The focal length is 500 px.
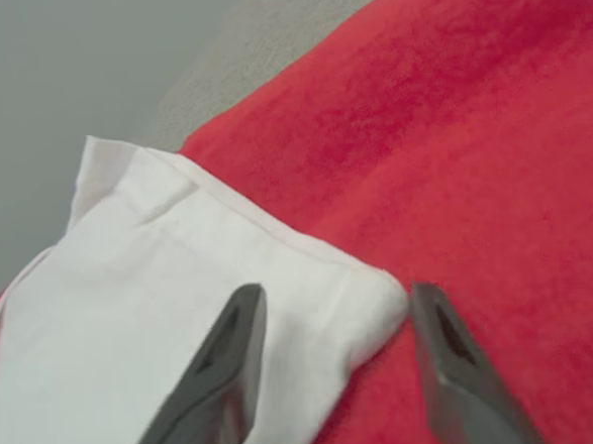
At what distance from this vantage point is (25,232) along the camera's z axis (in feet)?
1.783

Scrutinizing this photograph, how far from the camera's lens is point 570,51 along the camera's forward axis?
0.411ft

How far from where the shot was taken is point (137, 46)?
0.633 meters

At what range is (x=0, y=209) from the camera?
1.723 ft

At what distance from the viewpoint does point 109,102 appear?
1.995 ft

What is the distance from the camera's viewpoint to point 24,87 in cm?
54.1

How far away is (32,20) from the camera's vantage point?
1.785 ft

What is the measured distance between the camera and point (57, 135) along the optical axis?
1.858 feet

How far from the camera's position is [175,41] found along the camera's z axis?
0.671m
